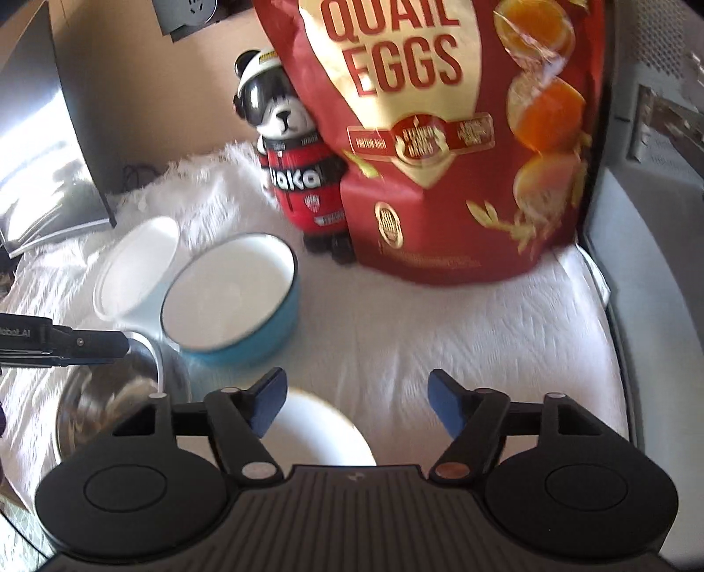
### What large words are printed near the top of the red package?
The large words on it read "QUAIL EGGS".

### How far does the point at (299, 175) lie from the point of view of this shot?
approximately 28.1 centimeters

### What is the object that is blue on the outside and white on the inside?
A bowl

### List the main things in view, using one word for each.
Bag, figurine, bowls, cloth, gripper

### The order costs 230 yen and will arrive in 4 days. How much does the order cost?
230 yen

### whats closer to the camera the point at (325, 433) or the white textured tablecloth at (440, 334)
the point at (325, 433)

